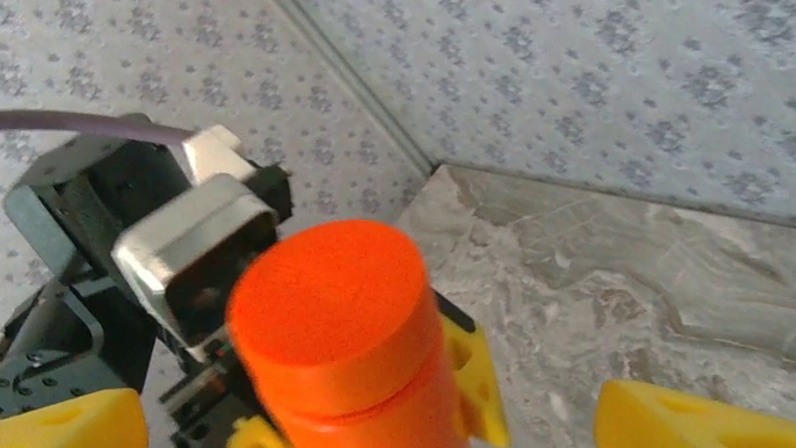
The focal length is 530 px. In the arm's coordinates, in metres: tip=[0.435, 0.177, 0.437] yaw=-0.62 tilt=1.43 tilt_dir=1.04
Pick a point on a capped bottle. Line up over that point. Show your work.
Capped bottle: at (349, 344)
Where the gripper would land: below the image
Offset right in the image: about -0.008 m
Offset up in the image: about 0.021 m
Image right, in the arm's axes = (cos(yaw), sin(yaw)) = (cos(-0.62), sin(-0.62)) = (0.814, -0.581)
Image up, in the arm's axes = (-sin(yaw), cos(yaw)) = (0.581, 0.814)
Move = offset right * image right + offset up * image up = -0.008 * (0.814, -0.581) + 0.021 * (0.581, 0.814) = (0.006, 0.022) m
Goal = tip + move = (0.435, 0.177) + (0.006, 0.022) = (0.441, 0.199) m
Distance to move = sqrt(0.006^2 + 0.022^2) = 0.023 m
Already lined up (within 0.02 m)? 0.023 >= 0.02, so no
